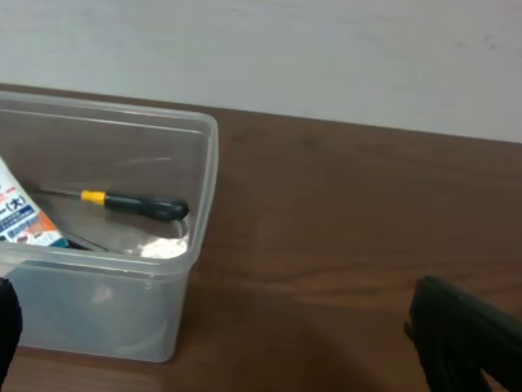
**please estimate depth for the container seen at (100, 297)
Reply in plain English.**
22.3 centimeters from the camera.

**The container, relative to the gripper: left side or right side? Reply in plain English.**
Hmm, left.

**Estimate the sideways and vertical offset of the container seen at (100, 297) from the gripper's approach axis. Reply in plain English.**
Go 5.7 centimeters to the left and 8.9 centimeters down.

